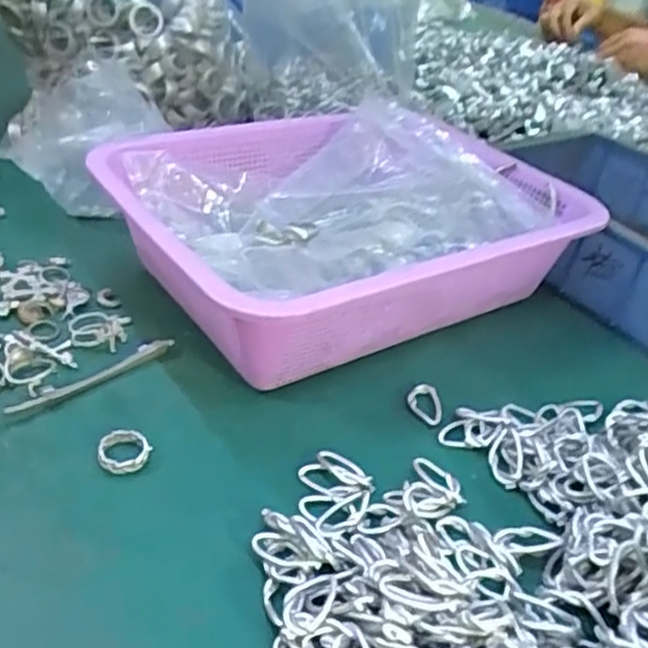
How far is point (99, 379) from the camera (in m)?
0.383
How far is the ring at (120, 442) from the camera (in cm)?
34.5
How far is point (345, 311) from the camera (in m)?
0.432
